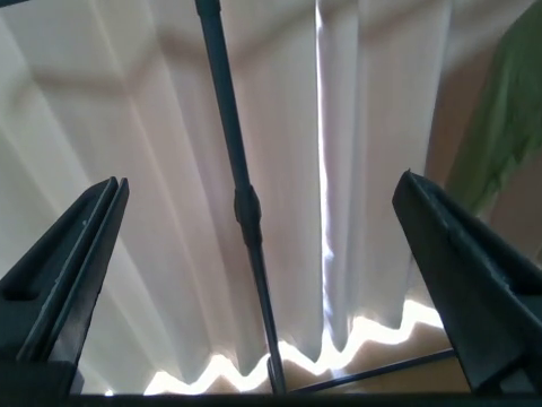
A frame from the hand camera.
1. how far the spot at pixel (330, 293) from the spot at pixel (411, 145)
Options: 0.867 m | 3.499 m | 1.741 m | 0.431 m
0.431 m
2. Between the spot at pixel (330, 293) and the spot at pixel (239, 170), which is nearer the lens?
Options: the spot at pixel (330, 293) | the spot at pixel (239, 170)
the spot at pixel (239, 170)
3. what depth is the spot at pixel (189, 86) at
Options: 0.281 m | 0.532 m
0.532 m
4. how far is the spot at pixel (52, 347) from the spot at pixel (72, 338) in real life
0.014 m
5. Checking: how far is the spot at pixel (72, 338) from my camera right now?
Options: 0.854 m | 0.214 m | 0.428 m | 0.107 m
0.107 m
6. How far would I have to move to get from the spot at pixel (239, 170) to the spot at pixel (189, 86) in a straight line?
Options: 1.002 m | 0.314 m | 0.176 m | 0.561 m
0.176 m
